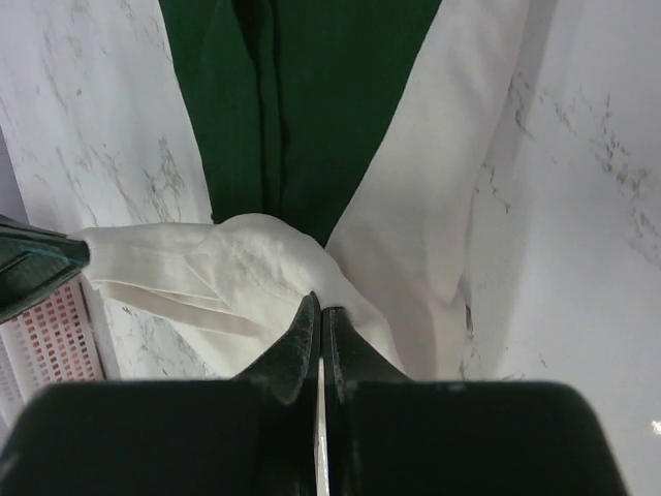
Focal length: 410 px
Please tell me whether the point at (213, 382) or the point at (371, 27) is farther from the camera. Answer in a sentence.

Seen from the camera, of the point at (213, 382) and the point at (371, 27) the further one is the point at (371, 27).

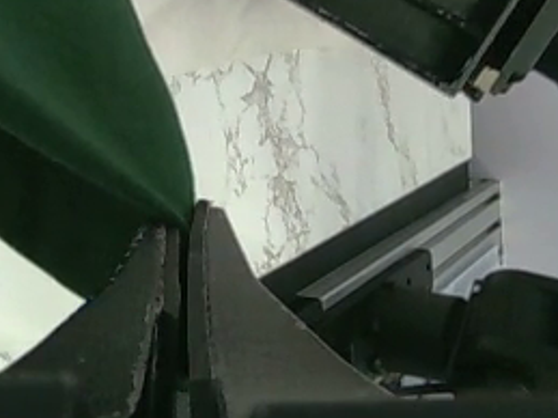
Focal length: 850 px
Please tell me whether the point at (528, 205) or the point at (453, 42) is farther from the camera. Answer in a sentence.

Seen from the camera, of the point at (528, 205) and the point at (453, 42) the further one is the point at (528, 205).

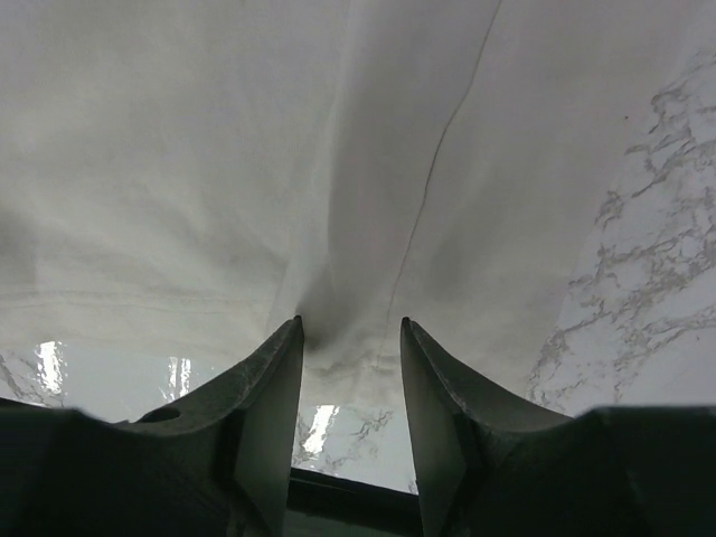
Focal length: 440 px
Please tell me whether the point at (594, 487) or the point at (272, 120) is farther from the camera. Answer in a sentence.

Seen from the camera, of the point at (594, 487) and the point at (272, 120) the further one is the point at (272, 120).

